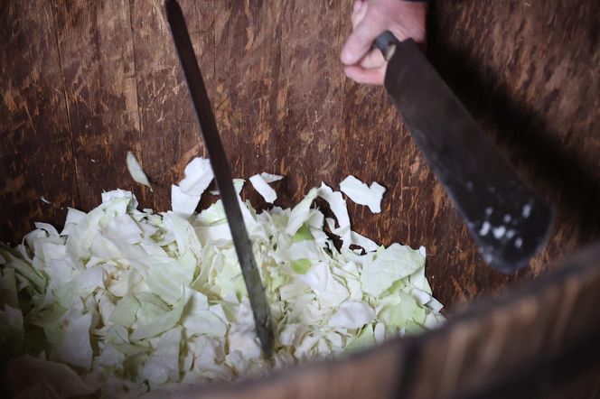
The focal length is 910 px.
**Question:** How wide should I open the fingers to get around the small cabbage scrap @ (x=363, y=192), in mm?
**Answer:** 43

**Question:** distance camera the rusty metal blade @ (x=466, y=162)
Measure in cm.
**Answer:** 99.9

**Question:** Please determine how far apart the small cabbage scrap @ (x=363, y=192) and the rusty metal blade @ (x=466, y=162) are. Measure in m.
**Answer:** 0.490

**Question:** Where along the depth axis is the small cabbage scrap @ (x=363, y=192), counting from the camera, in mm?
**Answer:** 1482

